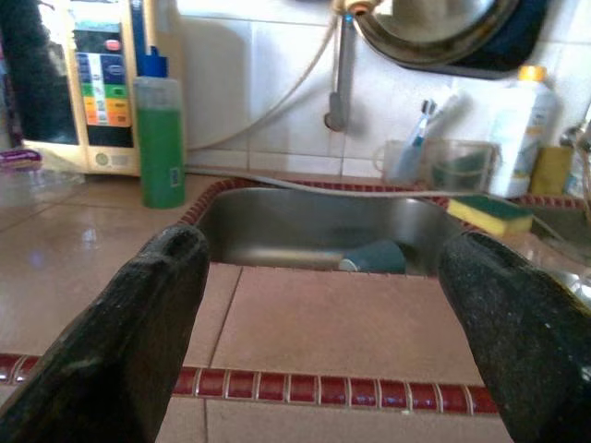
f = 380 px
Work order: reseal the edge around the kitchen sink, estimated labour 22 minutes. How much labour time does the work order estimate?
The work order estimates 22 minutes of labour.
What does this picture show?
It shows a kitchen sink area seen between two dark gripper fingers, with bottles, a sponge and other household items around the basin.
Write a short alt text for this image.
A robot gripper's view of a tiled kitchen counter with a metal sink set into it.
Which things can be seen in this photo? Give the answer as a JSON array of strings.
["microwave", "bottle of green liquid", "metal sink", "dark teal cup", "sponge", "white bottle with a yellow cap", "toothbrush", "pan", "hose", "tiled countertop", "tiled wall", "gripper fingers"]
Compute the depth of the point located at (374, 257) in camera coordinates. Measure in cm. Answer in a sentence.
From the lens, the point located at (374, 257) is about 59.7 cm away.
